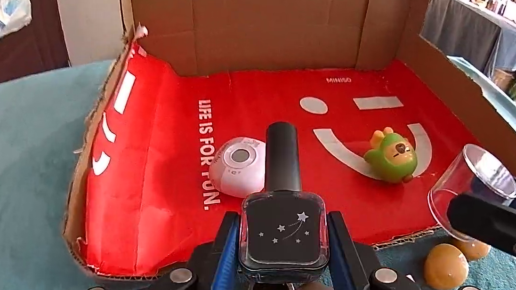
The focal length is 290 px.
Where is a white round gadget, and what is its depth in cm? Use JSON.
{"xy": [237, 165], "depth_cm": 21.4}
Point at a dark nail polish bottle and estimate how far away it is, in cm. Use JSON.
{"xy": [283, 236], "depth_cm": 10.7}
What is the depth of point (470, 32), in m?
1.064
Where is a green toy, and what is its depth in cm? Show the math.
Pixel: (390, 158)
Endpoints: (381, 180), (401, 135)
Span in the image = sqrt((401 - 381)**2 + (180 - 135)**2) = 49 px
True span ~ 4.2 cm
Distance from the camera = focal length * true span / span in the image = 290 * 4.2 / 49 = 24.9 cm
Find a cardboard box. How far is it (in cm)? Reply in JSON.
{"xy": [265, 19], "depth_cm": 31.9}
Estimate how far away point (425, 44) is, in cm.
32.6
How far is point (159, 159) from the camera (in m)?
0.229
